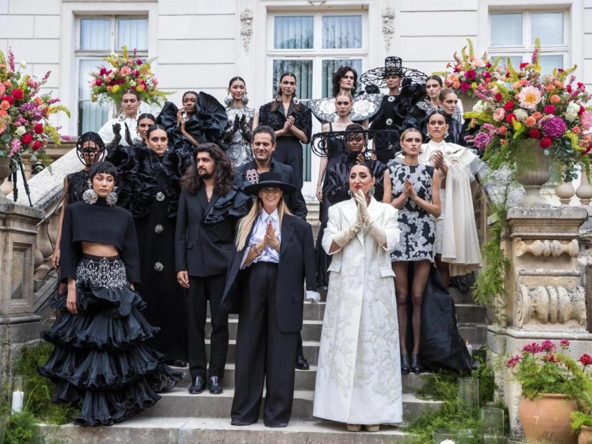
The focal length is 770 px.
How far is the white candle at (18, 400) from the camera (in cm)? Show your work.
Edge pixels: (17, 390), (15, 413)
Real size ≈ 18.4 cm
Apparent size = √((17 - 15)² + (413 - 390)²) = 23 px
Depth = focal length × real size / apparent size = 770 × 18.4 / 23 = 616.0 cm
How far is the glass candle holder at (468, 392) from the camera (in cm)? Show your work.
Edge pixels: (469, 376), (469, 406)
Real size ≈ 22.8 cm
Apparent size = 406 - 376 = 30 px
Depth = focal length × real size / apparent size = 770 × 22.8 / 30 = 585.2 cm
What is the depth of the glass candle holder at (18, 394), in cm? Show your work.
Edge pixels: (19, 375), (17, 413)
Real size ≈ 29.6 cm
Apparent size = √((19 - 17)² + (413 - 375)²) = 38 px
Depth = focal length × real size / apparent size = 770 × 29.6 / 38 = 599.8 cm
